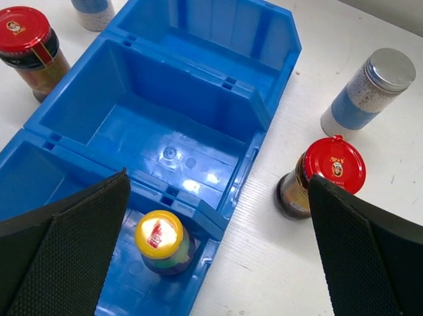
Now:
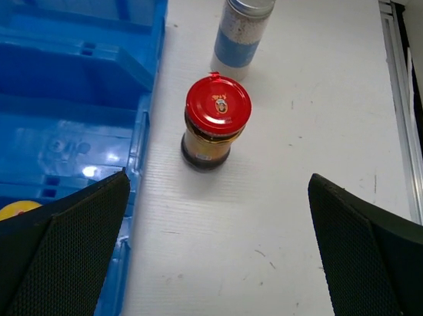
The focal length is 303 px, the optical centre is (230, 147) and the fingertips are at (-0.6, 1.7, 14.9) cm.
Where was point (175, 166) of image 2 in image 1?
[264, 204]
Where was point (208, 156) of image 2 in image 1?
[303, 207]
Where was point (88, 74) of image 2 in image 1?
[218, 103]
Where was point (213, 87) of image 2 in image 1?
[333, 148]
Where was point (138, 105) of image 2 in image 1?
[251, 141]
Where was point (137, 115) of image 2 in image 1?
[248, 149]
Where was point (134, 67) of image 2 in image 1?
[260, 108]
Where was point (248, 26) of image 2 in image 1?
[378, 97]
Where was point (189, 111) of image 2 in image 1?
[306, 164]
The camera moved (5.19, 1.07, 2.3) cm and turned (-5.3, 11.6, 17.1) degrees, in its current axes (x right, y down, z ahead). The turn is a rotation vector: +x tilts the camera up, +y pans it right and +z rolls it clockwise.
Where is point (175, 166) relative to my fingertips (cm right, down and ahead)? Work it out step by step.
Match in image 1: (264, 204)
Lens distortion: small
With the camera's turn undone = (264, 204) rotated by (5.3, -11.6, -17.1) degrees = (214, 172)
Shift in x = 214 - 175 = 39 px
Pixels from centre = 214 - 230 = -16 px
Depth = (focal length · move right - pixels from centre · move ahead) / shift = (303 · 5.19 - (-16) · 2.3) / 39 = (1572.57 - (-36.8)) / 39 = 1609.37 / 39 = 41.3 cm
Right of the camera = (x - centre x) · depth / focal length = (175 - 230) · 41.3 / 303 = -7.5 cm
Down from the camera = (y - centre y) · depth / focal length = (166 - 147) · 41.3 / 303 = 2.6 cm
Offset = (right, down, depth) - fingertips = (-7.5, 2.6, 41.3) - (-0.6, 1.7, 14.9) = (-6.9, 0.9, 26.4) cm
If I closed now, would that point be between the fingertips? no
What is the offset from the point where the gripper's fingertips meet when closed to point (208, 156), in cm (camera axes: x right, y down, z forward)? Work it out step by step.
Match in image 1: (303, 207)
Lens distortion: small
With the camera's turn undone = (303, 207) rotated by (5.3, -11.6, -17.1) degrees = (250, 163)
Shift in x = 250 - 208 = 42 px
Pixels from centre = 250 - 230 = 20 px
Depth = (focal length · move right - pixels from centre · move ahead) / shift = (303 · 5.19 - 20 · 2.3) / 42 = (1572.57 - 46) / 42 = 1526.57 / 42 = 36.3 cm
Right of the camera = (x - centre x) · depth / focal length = (208 - 230) · 36.3 / 303 = -2.6 cm
Down from the camera = (y - centre y) · depth / focal length = (156 - 147) · 36.3 / 303 = 1.1 cm
Offset = (right, down, depth) - fingertips = (-2.6, 1.1, 36.3) - (-0.6, 1.7, 14.9) = (-2.0, -0.6, 21.4) cm
If I closed now, would that point be between the fingertips? no
